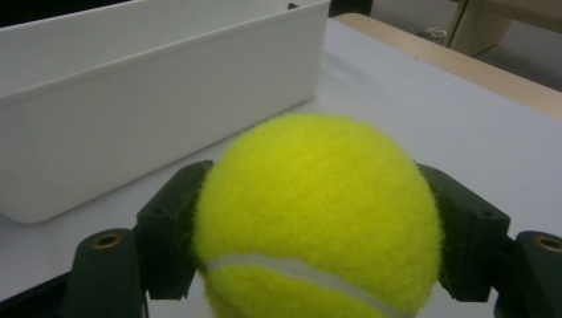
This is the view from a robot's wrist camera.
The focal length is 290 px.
Prompt: Where in the image can you see a white bin?
Response: (165, 85)

Prompt: What depth would a depth sensor at the camera report for the tennis ball near (318, 212)? Answer in centimeters. Digits only.
Response: 5

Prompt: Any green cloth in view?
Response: no

